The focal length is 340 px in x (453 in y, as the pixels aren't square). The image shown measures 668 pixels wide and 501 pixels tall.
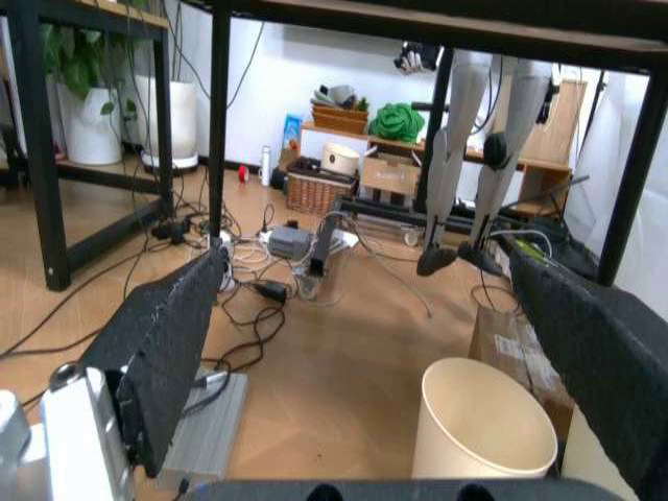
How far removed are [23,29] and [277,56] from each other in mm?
1792

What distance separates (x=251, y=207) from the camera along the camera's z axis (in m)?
2.162

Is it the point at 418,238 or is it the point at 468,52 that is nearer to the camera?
the point at 468,52

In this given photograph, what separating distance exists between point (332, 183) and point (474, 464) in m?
1.702

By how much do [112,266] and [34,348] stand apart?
436 millimetres

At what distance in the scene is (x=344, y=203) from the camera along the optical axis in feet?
6.337

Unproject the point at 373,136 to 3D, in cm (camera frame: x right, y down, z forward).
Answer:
(27.8, -59.7, 233.3)

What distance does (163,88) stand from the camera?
166.1 cm

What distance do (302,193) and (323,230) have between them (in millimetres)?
666

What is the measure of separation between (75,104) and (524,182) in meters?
3.084

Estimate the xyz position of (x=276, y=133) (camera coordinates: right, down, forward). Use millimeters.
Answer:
(-452, -706, 2683)

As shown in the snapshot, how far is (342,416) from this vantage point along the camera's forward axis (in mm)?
900

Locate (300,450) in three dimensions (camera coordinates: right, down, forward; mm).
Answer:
(-78, 355, 800)

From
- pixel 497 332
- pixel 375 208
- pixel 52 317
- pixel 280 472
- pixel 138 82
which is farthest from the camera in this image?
pixel 138 82

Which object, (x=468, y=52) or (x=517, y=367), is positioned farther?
(x=468, y=52)

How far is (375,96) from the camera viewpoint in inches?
98.95

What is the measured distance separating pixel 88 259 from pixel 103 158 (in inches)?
57.13

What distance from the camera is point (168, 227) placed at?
5.469ft

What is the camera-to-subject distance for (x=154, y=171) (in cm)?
235.7

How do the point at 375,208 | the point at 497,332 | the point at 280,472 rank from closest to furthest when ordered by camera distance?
the point at 280,472 → the point at 497,332 → the point at 375,208

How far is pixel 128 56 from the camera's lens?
2.384m

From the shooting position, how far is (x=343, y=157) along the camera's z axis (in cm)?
209.8

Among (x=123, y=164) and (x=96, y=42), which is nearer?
(x=96, y=42)
